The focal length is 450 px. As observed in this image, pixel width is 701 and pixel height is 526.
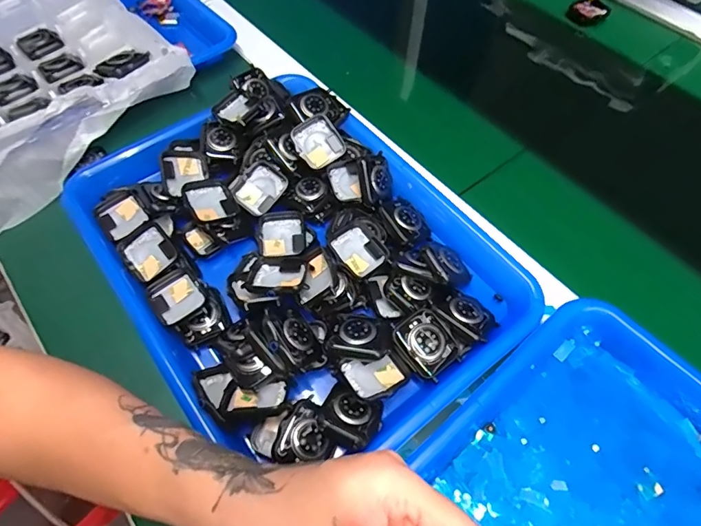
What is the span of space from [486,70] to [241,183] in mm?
845

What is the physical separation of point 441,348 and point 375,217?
0.12 meters

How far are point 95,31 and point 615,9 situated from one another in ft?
1.93

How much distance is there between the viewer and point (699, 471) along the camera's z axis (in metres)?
0.29

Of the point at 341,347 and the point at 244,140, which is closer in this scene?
the point at 341,347

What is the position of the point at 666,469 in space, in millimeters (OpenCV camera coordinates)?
(201, 131, 285)

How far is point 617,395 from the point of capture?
0.31 m

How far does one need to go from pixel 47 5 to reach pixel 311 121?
365 millimetres

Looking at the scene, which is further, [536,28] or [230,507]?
[536,28]

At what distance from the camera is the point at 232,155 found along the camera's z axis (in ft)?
1.28

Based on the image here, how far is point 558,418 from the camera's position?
302 millimetres

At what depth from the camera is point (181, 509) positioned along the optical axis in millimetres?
210

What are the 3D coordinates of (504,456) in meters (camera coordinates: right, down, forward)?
(0.100, 0.125, 0.289)

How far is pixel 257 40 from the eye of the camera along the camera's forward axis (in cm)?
60.9

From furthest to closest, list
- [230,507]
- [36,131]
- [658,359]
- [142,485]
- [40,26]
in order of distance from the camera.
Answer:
[40,26], [36,131], [658,359], [142,485], [230,507]

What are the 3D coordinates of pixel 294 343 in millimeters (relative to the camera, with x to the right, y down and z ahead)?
(-37, 53, 297)

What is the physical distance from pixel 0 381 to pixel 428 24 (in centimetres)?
89.7

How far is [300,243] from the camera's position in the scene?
0.36 meters

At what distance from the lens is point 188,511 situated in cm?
20.7

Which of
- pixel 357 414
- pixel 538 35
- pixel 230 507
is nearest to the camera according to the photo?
pixel 230 507

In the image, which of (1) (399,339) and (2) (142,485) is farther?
(1) (399,339)

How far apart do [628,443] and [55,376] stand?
14.34 inches

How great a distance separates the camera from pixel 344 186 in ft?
1.25
